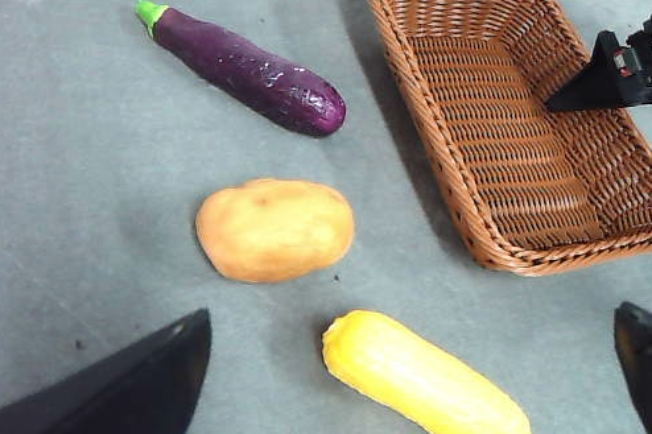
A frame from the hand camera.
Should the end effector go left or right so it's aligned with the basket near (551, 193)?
Right.
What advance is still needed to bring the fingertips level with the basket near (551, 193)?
360 millimetres.
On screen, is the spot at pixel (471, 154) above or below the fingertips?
Above.
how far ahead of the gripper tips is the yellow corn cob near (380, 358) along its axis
158 millimetres.
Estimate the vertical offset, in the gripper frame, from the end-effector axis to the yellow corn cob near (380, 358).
Down by 119 millimetres.
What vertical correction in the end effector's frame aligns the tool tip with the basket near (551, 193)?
Down by 96 millimetres.
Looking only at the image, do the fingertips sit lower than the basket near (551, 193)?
Yes.
